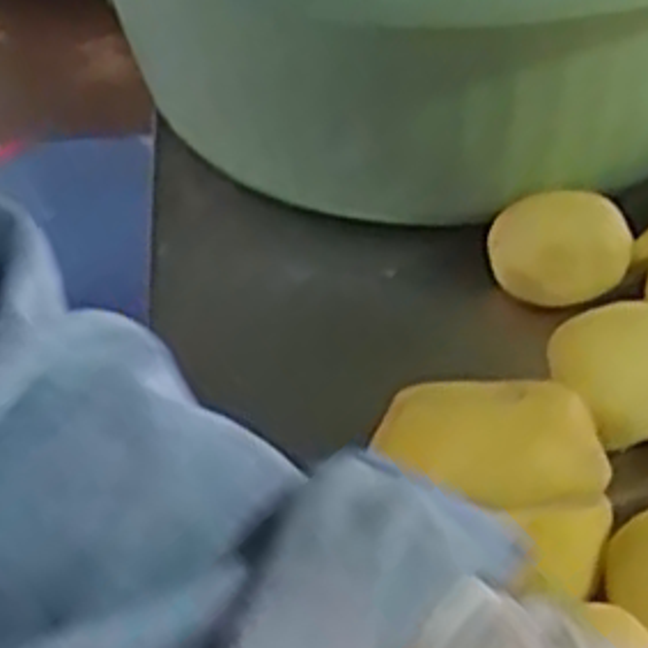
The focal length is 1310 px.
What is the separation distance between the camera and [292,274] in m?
0.661

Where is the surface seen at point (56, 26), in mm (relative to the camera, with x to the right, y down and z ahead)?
(-503, -557, 2450)

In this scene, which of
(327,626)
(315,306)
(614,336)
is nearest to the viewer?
(327,626)

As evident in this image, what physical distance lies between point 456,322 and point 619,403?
10.4cm

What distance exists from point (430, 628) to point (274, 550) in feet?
0.127

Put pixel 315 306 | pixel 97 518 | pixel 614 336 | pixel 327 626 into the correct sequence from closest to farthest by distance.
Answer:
pixel 327 626 < pixel 97 518 < pixel 614 336 < pixel 315 306

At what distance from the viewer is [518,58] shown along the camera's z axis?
1.928 feet

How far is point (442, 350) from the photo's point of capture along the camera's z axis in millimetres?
605

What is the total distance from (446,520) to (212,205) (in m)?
0.421

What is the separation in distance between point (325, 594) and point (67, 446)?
0.246ft

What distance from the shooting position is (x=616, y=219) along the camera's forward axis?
61.4cm

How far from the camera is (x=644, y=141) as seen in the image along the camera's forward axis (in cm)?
65.2

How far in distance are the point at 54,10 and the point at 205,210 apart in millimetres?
1922

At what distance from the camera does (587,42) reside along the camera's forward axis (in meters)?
0.583

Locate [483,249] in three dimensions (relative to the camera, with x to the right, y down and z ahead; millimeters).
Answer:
(76, -35, 629)

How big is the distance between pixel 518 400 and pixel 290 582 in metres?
0.259

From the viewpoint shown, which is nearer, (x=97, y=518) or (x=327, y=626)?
(x=327, y=626)

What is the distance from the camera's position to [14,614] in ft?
0.990

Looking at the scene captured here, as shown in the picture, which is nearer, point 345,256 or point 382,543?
point 382,543

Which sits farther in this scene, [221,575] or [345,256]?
[345,256]

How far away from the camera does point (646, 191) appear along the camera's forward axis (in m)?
0.649

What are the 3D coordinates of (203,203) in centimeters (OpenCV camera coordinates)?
(-6.4, -6.4, 69.3)

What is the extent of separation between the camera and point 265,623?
274mm
